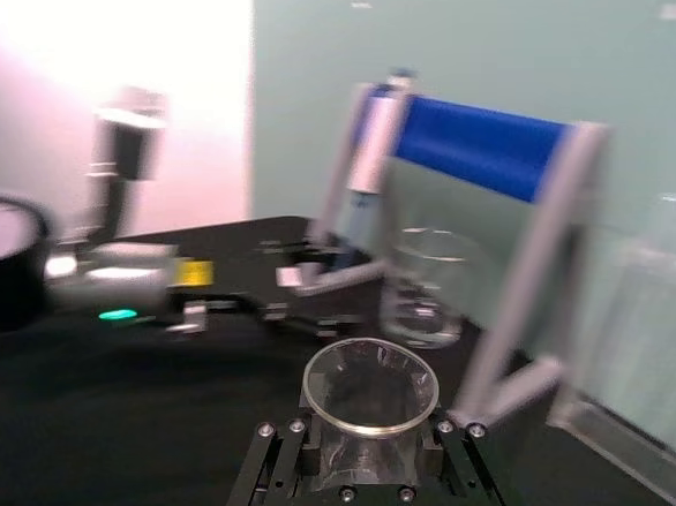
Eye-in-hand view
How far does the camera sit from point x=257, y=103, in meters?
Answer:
It's 1.023 meters away.
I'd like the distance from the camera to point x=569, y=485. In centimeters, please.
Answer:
Its depth is about 36.3 centimeters.
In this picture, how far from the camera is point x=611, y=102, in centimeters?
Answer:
Somewhere near 40.5 centimeters.
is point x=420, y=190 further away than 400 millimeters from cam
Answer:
yes
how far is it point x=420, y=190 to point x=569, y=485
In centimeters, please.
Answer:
Looks like 39.7 centimeters.
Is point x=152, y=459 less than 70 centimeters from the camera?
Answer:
yes
